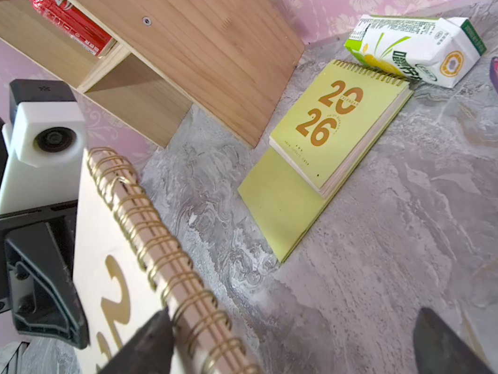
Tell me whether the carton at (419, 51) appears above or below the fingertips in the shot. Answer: above
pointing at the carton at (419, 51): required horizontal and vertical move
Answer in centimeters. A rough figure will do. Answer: right by 11 centimetres, up by 3 centimetres
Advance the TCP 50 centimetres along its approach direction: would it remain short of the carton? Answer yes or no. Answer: no
